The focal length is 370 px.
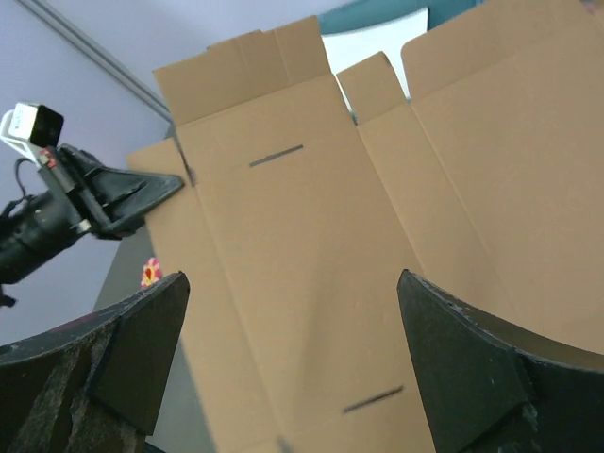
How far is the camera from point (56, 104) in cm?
79.9

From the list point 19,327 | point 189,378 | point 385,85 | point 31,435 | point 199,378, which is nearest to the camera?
point 31,435

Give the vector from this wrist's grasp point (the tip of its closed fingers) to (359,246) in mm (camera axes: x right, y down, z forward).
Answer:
(58, -4, 205)

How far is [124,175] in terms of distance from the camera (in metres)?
0.372

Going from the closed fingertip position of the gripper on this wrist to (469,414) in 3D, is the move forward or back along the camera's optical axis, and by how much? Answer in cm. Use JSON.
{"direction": "back", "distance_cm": 6.0}

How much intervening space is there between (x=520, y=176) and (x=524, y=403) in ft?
1.085

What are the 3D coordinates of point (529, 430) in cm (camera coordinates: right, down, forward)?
(4.2, 3.7, 6.7)

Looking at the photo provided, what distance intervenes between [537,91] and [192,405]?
0.589 metres

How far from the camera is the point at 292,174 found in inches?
14.65

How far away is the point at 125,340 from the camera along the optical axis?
3.72 inches

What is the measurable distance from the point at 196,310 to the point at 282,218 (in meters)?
0.122

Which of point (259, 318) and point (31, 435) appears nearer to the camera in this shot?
point (31, 435)

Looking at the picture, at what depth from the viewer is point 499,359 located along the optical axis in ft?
0.249

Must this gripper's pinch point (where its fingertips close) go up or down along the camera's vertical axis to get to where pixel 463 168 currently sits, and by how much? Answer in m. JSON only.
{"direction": "up", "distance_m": 0.079}

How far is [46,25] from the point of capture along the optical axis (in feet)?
2.578

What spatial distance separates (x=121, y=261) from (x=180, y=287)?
2.529ft

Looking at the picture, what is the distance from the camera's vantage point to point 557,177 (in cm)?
33.4

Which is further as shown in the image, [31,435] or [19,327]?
[19,327]

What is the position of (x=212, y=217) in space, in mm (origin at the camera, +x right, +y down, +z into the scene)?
(-89, -12, 371)

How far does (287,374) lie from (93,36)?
87.9cm

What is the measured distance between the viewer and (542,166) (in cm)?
33.9

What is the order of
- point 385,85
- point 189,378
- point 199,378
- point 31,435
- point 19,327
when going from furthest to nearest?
point 19,327 → point 189,378 → point 385,85 → point 199,378 → point 31,435

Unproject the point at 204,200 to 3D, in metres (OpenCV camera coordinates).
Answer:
(-0.099, -0.029, 0.374)

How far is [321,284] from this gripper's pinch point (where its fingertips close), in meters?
0.206

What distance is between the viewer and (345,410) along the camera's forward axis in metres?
0.330

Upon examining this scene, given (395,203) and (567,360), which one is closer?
(567,360)

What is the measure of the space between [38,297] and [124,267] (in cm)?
17.5
